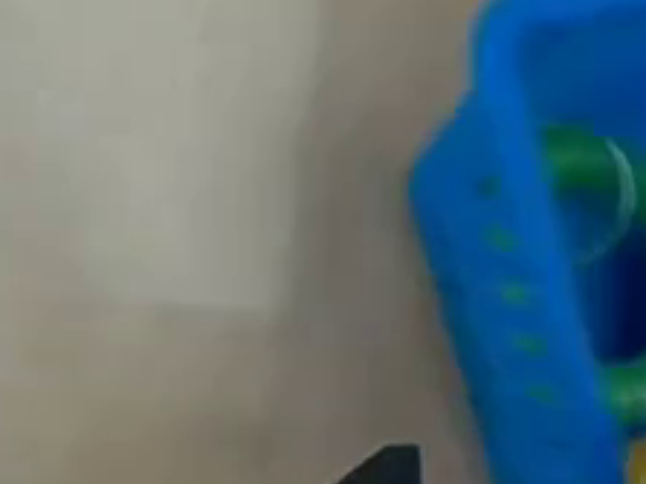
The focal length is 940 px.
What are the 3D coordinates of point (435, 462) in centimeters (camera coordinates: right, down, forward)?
(2.0, 3.8, 15.9)

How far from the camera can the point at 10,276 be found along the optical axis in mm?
143

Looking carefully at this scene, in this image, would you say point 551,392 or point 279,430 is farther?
point 279,430

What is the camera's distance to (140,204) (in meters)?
0.149

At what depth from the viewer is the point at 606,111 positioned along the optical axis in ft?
0.543

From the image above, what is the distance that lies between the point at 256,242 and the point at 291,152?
0.016 metres

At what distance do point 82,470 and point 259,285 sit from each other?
38 mm

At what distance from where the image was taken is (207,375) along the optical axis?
14.9cm

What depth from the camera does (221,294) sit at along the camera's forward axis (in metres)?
0.151

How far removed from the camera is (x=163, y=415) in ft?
0.483

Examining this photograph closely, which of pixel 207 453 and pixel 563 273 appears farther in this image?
pixel 207 453

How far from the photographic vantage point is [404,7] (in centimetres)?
16.3

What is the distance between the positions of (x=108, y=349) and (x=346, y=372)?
0.037 meters

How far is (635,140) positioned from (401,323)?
0.187 feet

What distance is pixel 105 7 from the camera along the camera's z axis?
0.149 m

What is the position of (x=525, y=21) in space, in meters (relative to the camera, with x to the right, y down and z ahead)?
(0.022, -0.024, 0.104)

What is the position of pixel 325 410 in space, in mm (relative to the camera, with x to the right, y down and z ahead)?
(1, 27, 154)

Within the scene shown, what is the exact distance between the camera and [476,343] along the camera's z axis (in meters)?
0.147

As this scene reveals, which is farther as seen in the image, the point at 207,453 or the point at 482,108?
the point at 207,453

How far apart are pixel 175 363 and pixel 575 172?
7.1 centimetres
